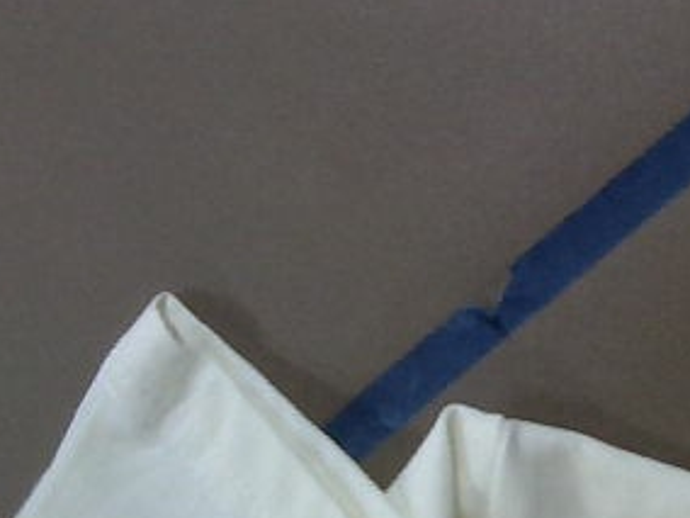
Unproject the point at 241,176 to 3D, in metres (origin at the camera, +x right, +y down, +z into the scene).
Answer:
(-0.021, -0.017, 0.231)

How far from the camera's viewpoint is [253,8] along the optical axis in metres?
0.230

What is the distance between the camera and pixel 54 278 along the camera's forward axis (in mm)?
247

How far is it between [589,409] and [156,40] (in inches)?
4.56

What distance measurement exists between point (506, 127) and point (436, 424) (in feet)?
0.186

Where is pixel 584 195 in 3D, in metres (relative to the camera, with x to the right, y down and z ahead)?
(0.044, -0.012, 0.205)

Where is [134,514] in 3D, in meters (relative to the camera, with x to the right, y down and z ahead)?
(-0.041, 0.050, 0.236)

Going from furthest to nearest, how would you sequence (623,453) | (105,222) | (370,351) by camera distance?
(105,222)
(370,351)
(623,453)

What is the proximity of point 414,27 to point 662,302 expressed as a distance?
0.234 ft

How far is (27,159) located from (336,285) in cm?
7.5

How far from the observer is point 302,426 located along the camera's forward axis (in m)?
0.221

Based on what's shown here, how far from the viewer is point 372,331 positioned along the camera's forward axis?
0.221 metres

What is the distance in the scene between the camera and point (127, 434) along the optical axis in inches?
9.31

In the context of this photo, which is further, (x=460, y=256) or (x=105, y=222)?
(x=105, y=222)

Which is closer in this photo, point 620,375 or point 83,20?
point 620,375

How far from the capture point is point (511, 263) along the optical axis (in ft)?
0.691

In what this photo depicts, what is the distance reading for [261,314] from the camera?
22.9 centimetres

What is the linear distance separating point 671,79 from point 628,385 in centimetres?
5.7

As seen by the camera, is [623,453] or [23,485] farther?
[23,485]

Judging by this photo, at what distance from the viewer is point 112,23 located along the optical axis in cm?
24.2

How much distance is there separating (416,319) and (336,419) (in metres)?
0.025

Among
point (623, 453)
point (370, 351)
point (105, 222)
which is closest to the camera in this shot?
point (623, 453)

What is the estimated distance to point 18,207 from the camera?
0.250 m
